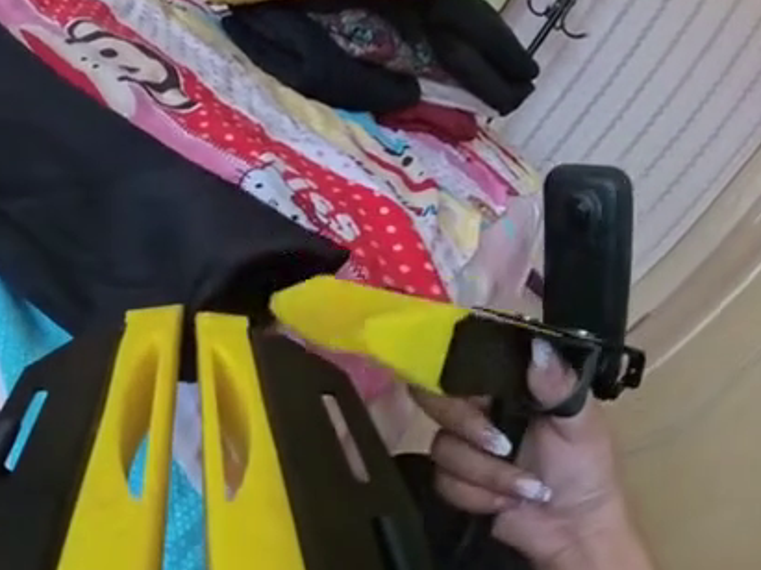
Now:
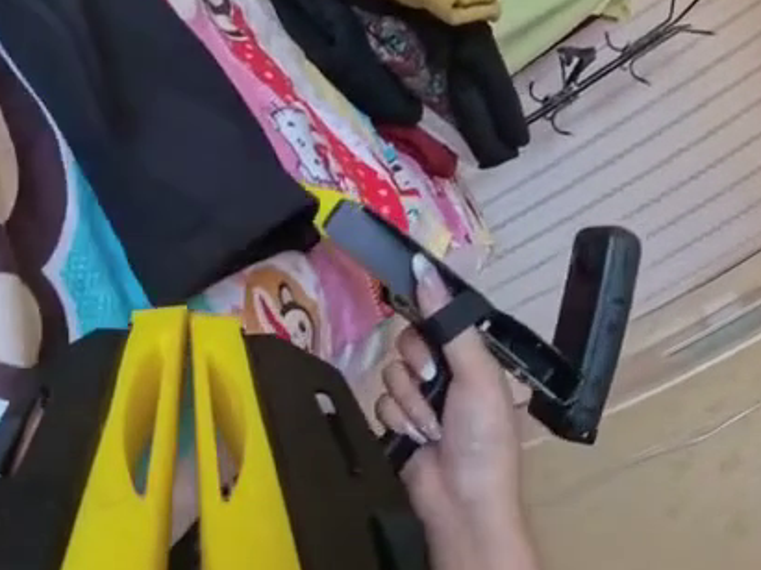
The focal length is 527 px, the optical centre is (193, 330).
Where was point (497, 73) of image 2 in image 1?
[478, 18]
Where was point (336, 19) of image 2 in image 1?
[295, 34]
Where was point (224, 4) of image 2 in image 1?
[170, 76]
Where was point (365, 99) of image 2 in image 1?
[357, 98]
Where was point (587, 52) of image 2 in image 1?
out of view
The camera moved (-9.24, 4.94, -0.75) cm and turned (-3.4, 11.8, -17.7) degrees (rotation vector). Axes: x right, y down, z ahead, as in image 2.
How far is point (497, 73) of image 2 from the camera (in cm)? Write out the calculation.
Match in image 1: (478, 18)
Lens distortion: too large to triangulate
Estimated depth ≈ 89.1 cm
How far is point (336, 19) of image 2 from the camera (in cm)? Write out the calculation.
Match in image 1: (295, 34)
Lens distortion: too large to triangulate
Estimated depth ≈ 83.4 cm
